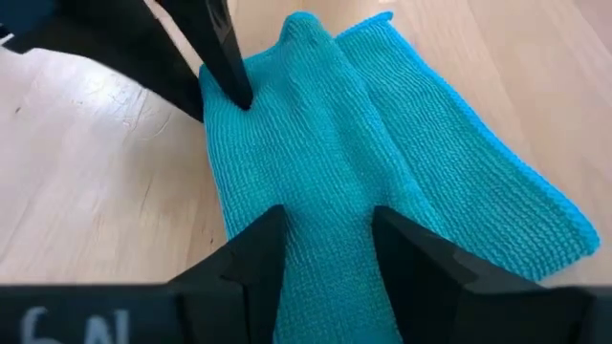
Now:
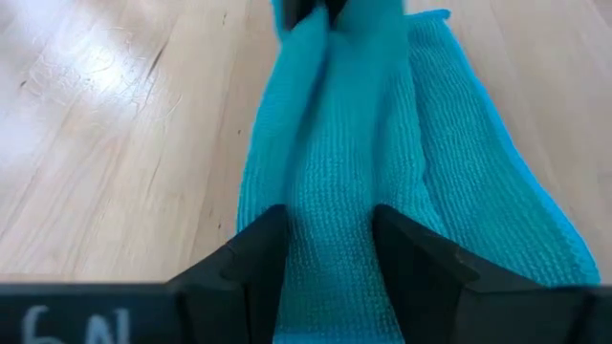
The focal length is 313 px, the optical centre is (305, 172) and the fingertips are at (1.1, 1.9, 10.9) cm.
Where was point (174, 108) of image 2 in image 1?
[164, 126]
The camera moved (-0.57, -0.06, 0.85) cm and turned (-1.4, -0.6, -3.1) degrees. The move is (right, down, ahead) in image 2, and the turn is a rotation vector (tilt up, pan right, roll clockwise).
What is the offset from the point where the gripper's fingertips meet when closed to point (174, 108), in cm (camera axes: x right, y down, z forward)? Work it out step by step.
Match in image 1: (164, 126)
Lens distortion: small
Without the rotation = (164, 126) rotated by (1.4, 0.6, 3.1) degrees = (170, 111)
Shift in x = 170 − 174 = -4 px, too small to triangulate
Depth by eye ≈ 14.7 cm
Right of the camera = (x − centre x) × depth / focal length = (174 − 305) × 14.7 / 313 = -6.2 cm
Down from the camera = (y − centre y) × depth / focal length = (108 − 172) × 14.7 / 313 = -3.0 cm
Offset = (right, down, depth) − fingertips = (-6.2, -3.0, 14.7) − (1.1, 1.9, 10.9) = (-7.3, -4.9, 3.8) cm
Would the fingertips close on that exact spot? no
